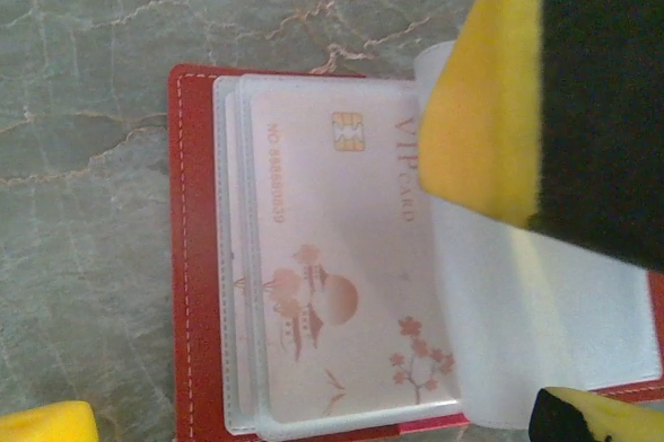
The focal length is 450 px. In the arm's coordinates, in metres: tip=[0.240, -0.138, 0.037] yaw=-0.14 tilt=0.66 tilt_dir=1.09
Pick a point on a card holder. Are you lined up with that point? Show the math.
Card holder: at (201, 315)
Where the gripper would land, going straight down: (296, 399)
Offset right in the image ≈ -0.023 m
Offset up in the image ≈ 0.021 m
Image right, in the arm's axes = (cos(yaw), sin(yaw)) = (cos(-0.14), sin(-0.14)) = (0.990, -0.140)
Image up, in the arm's axes = (-sin(yaw), cos(yaw)) = (0.140, 0.990)
Move = offset right × image right + offset up × image up = -0.023 × (0.990, -0.140) + 0.021 × (0.140, 0.990) = (-0.020, 0.024) m
New position = tip + move = (0.240, -0.138) + (-0.020, 0.024) = (0.220, -0.114) m
Length of the move = √((-0.020)² + 0.024²) = 0.031 m
Lined up (within 0.02 m)? 0.031 ≥ 0.02, so no
